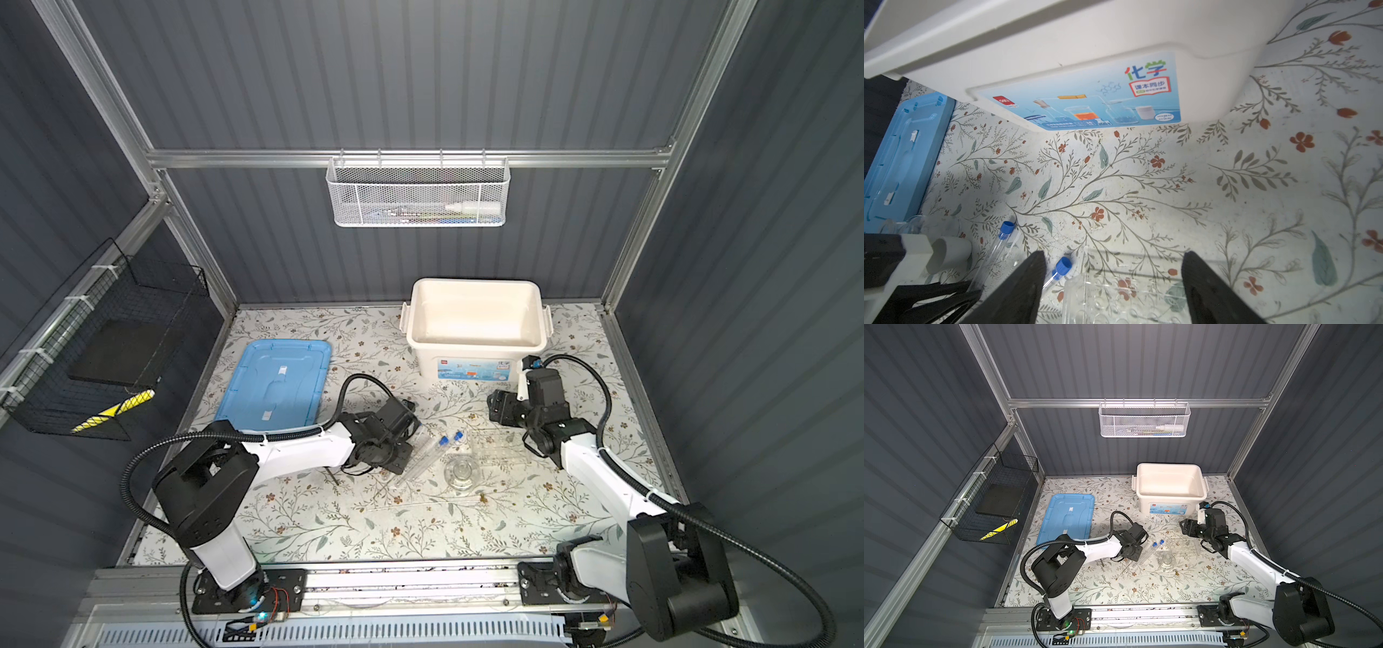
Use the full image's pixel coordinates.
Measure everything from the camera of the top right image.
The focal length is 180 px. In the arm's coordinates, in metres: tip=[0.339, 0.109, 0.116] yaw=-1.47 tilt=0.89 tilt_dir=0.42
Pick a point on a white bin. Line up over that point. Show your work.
White bin: pixel (1117, 42)
Where the gripper would land: (1149, 246)
Error right in the image ≈ 0.016 m (measured parallel to the ground, though from here the point appears left of the landing spot)
Error up in the image ≈ 0.104 m
Image right, in the arm's axes = (cos(yaw), sin(yaw)) = (cos(-1.47), sin(-1.47)) = (0.101, -0.995)
Image up, in the arm's axes = (-sin(yaw), cos(yaw)) = (0.995, 0.101)
Move = error right × image right + error up × image up = 0.016 × (0.101, -0.995) + 0.104 × (0.995, 0.101) = (0.105, -0.005) m
Goal = tip + move = (0.339, 0.109) + (0.105, -0.005) = (0.444, 0.104) m
Length of the move = √(0.105² + (-0.005)²) = 0.105 m
Already lined up (within 0.02 m)? 0.105 ≥ 0.02, so no
